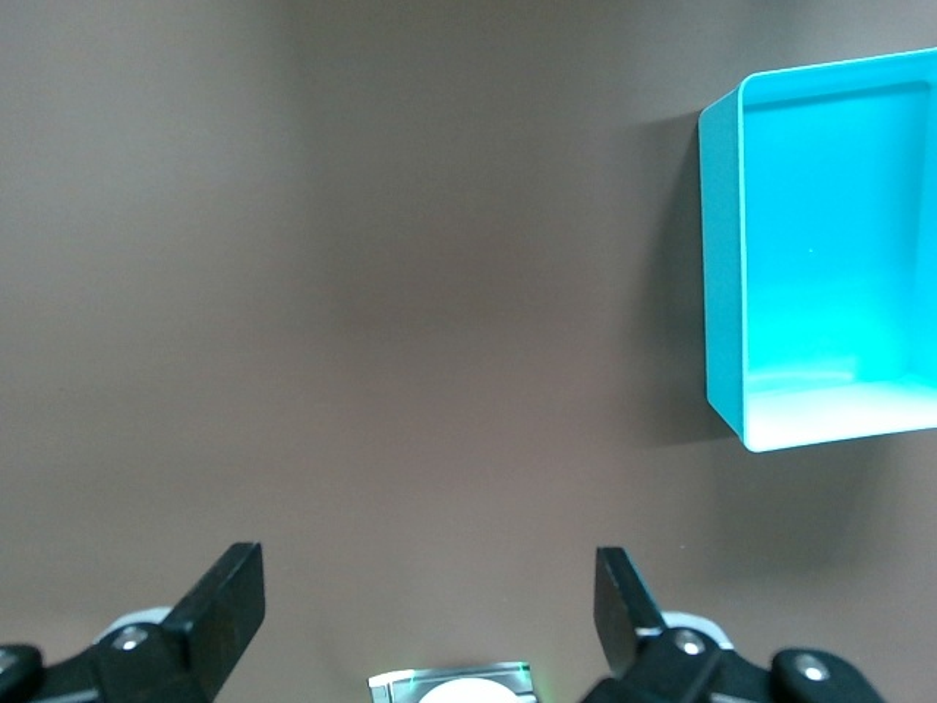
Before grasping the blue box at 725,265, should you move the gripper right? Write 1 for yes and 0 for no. 1
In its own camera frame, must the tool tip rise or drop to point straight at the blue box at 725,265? up
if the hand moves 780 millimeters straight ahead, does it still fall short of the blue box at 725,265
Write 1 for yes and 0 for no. 0
